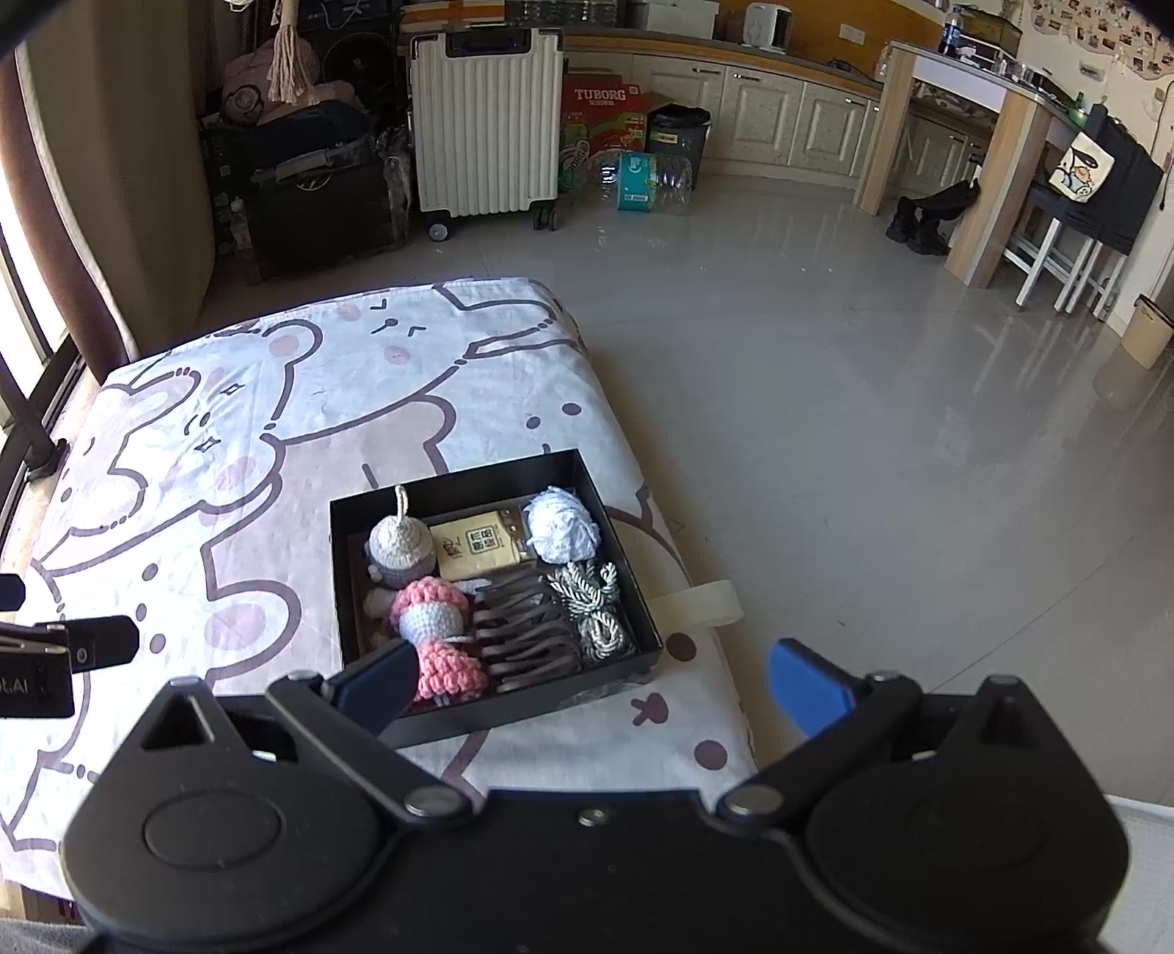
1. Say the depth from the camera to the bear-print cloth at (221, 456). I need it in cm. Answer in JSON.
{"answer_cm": 48.9}
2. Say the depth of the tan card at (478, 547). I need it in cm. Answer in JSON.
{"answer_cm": 41.0}
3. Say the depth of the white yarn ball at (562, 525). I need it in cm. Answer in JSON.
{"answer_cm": 39.2}
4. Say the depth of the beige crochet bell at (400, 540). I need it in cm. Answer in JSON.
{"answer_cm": 36.5}
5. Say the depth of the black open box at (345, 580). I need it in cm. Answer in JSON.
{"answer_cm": 37.1}
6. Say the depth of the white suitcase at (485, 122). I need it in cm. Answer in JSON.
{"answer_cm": 101.0}
